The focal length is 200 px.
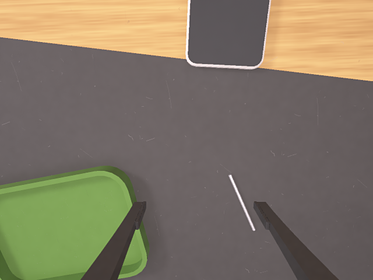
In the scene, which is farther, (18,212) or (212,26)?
(18,212)

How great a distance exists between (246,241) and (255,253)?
0.023 meters

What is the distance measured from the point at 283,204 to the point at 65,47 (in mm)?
290

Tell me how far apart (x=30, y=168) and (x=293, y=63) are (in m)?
0.308

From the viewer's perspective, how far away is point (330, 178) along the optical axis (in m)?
0.229

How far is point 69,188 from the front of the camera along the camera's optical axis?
23.1 cm

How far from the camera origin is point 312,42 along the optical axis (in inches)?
7.78

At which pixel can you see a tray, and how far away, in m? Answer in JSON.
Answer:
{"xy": [66, 225], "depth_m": 0.242}

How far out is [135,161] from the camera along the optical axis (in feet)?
0.743

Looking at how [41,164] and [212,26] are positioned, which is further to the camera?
[41,164]

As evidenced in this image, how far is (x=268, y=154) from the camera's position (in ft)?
0.732

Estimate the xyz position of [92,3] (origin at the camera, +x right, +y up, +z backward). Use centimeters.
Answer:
(-9.0, 13.0, -19.2)

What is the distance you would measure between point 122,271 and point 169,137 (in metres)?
0.176

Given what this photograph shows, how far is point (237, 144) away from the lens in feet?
0.725

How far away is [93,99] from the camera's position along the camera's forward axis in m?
0.211

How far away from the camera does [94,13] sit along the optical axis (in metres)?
0.194

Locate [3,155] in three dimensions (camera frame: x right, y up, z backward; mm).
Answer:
(-205, -17, -226)

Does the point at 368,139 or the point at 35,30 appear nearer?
the point at 35,30
